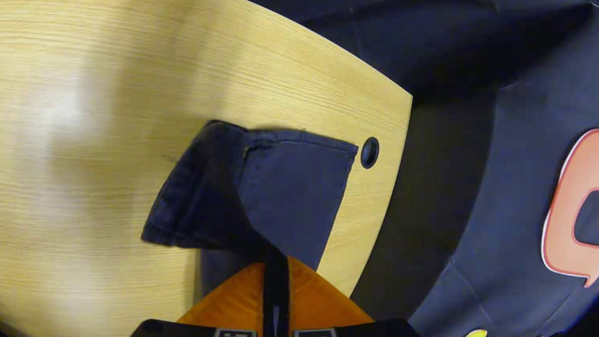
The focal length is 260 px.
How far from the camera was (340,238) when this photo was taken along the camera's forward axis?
445mm

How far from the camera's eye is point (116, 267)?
190 millimetres

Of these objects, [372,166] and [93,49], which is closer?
[93,49]

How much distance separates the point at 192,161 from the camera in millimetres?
210

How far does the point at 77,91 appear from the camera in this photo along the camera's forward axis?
0.439 feet

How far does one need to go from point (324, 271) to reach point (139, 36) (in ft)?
1.610

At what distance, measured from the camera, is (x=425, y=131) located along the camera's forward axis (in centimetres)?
47.2

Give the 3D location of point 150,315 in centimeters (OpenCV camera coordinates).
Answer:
(-17.9, 21.1, 22.5)

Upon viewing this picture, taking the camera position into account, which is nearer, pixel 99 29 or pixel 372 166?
pixel 99 29

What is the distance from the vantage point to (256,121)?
0.257 metres

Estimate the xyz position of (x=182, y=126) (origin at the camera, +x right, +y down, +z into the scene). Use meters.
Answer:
(-0.104, -0.042, 0.206)

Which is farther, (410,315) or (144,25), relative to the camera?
(410,315)

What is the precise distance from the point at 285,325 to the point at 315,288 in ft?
0.104

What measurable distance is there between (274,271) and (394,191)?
46.5 cm

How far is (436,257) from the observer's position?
0.392 meters

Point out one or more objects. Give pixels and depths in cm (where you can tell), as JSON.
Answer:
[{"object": "cuff", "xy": [253, 192], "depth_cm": 27.5}, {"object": "wooden table", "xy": [37, 105]}]

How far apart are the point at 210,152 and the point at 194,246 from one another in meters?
0.114

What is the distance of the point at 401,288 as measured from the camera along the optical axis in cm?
44.9
